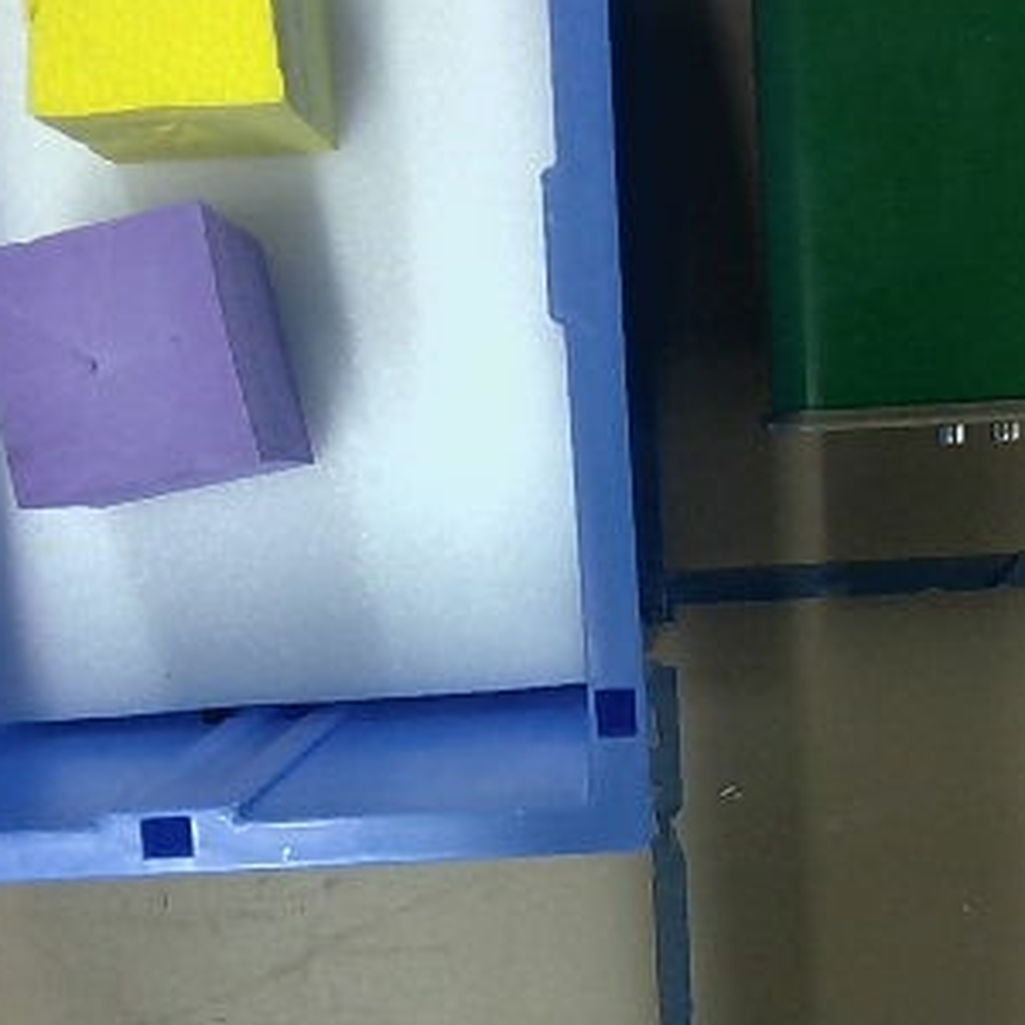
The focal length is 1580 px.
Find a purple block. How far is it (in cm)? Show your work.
Location: (124, 360)
Edges: (98, 222), (162, 495)
Apparent size = √((162 - 98)² + (495 - 222)²) = 280 px
Actual size ≈ 6.4 cm
Depth = focal length · actual size / apparent size = 1580 · 6.4 / 280 = 36.1 cm
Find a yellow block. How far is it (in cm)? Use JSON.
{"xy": [165, 8], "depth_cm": 35.3}
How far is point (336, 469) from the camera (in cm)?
42.7
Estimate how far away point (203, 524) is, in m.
0.429
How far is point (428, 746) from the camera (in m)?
0.404
